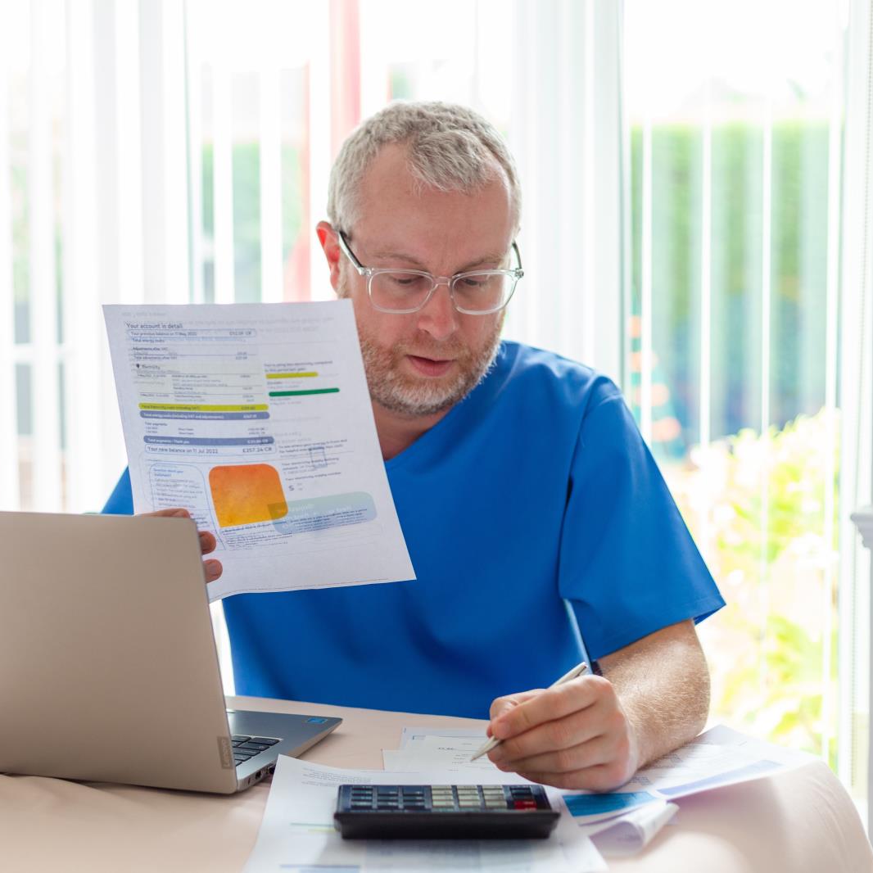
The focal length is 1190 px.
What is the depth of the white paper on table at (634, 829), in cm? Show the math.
Edge pixels: (592, 843), (678, 810)
Real size ~ 6.5 cm
Size in pixels = sqrt((678 - 592)**2 + (843 - 810)**2) = 92 px
Depth = focal length * real size / size in pixels = 1190 * 6.5 / 92 = 84.1 cm
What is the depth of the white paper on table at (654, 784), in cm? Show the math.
Edge pixels: (383, 763), (808, 760)
Real size ~ 34.6 cm
Size in pixels = sqrt((808 - 383)**2 + (763 - 760)**2) = 425 px
Depth = focal length * real size / size in pixels = 1190 * 34.6 / 425 = 96.9 cm
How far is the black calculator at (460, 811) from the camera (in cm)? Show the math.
Edge pixels: (333, 812), (560, 811)
Real size ~ 15.7 cm
Size in pixels = sqrt((560 - 333)**2 + (812 - 811)**2) = 227 px
Depth = focal length * real size / size in pixels = 1190 * 15.7 / 227 = 82.3 cm
